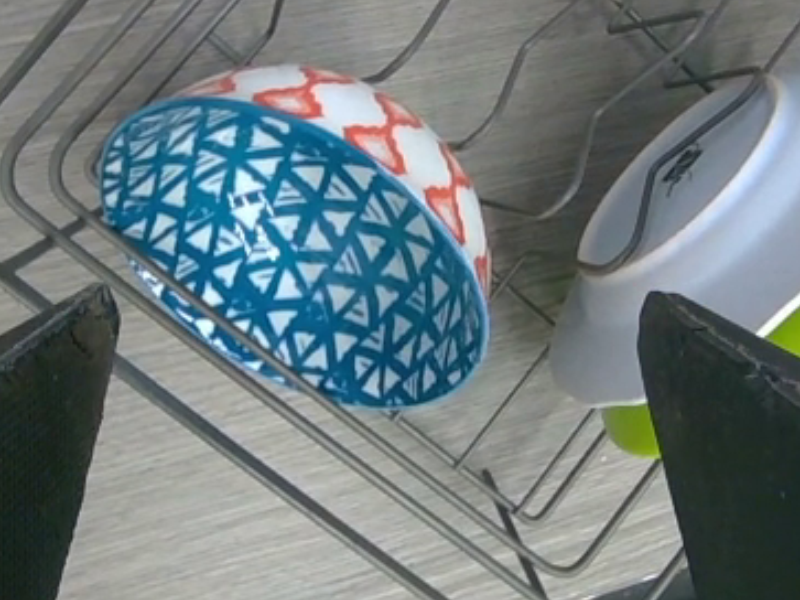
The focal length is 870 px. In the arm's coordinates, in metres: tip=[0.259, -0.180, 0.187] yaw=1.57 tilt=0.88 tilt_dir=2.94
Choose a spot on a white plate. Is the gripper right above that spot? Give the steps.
White plate: at (768, 206)
Going straight down, the gripper lands at: (288, 244)
Gap right in the picture ≈ 0.113 m
Gap up in the picture ≈ 0.014 m
Picture right, in the arm's axes = (cos(yaw), sin(yaw)) = (cos(1.57), sin(1.57)) = (0.001, 1.000)
Picture up, in the arm's axes = (-sin(yaw), cos(yaw)) = (-1.000, 0.001)
Move = gap right * picture right + gap up * picture up = 0.113 * (0.001, 1.000) + 0.014 * (-1.000, 0.001) = (-0.014, 0.113) m
Goal = tip + move = (0.259, -0.180) + (-0.014, 0.113) = (0.245, -0.067) m
Distance to move = sqrt((-0.014)^2 + 0.113^2) = 0.114 m
Lined up (within 0.02 m)? 0.114 >= 0.02, so no
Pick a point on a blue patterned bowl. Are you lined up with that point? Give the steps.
Blue patterned bowl: at (254, 206)
Going straight down, the gripper lands at: (288, 244)
Gap right in the picture ≈ -0.011 m
Gap up in the picture ≈ 0.013 m
Picture right, in the arm's axes = (cos(yaw), sin(yaw)) = (cos(1.57), sin(1.57)) = (0.001, 1.000)
Picture up, in the arm's axes = (-sin(yaw), cos(yaw)) = (-1.000, 0.001)
Move = gap right * picture right + gap up * picture up = -0.011 * (0.001, 1.000) + 0.013 * (-1.000, 0.001) = (-0.013, -0.011) m
Goal = tip + move = (0.259, -0.180) + (-0.013, -0.011) = (0.246, -0.191) m
Distance to move = sqrt((-0.013)^2 + (-0.011)^2) = 0.017 m
Lined up (within 0.02 m)? 0.017 < 0.02, so yes
